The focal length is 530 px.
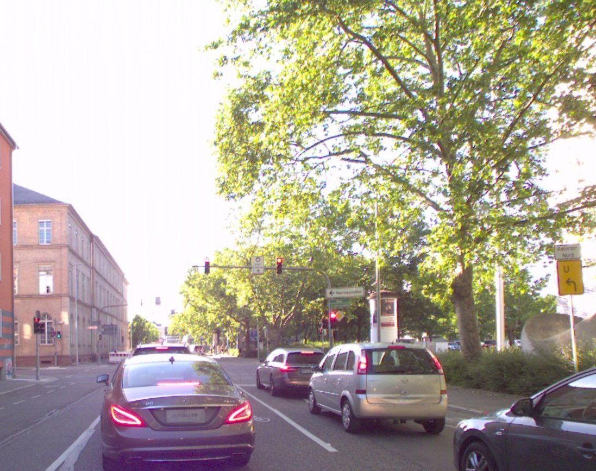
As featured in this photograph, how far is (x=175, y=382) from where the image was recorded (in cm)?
585

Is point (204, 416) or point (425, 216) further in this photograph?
point (425, 216)

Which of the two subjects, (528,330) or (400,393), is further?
(528,330)

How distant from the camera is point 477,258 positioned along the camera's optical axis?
20.2 m

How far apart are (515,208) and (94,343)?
43479mm

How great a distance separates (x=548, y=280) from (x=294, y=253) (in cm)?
2356

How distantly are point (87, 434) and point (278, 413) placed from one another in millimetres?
4580

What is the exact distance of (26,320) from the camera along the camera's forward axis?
39894 mm

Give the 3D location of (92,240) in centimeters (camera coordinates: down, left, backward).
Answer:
(11, 2212, -5449)

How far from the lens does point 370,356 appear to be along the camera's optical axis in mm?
9629

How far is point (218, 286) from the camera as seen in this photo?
216 ft

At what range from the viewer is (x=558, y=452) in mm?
4390

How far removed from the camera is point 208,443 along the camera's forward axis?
5404mm

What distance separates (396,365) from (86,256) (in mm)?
47239

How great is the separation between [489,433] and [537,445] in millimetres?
655

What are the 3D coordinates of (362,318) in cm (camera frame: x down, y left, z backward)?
(910, -650, -6040)

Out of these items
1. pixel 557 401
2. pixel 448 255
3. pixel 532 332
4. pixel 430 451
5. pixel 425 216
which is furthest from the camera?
pixel 425 216

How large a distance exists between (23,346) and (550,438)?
43327mm

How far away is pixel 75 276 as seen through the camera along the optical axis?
41.9 m

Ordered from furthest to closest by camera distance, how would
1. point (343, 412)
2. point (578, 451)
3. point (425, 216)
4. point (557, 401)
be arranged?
point (425, 216) → point (343, 412) → point (557, 401) → point (578, 451)

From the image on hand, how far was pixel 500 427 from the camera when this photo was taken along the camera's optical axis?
5.18 metres

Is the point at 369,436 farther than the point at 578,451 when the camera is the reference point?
Yes

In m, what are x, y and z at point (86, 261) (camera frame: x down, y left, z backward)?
(2.16, 21.06, -50.01)
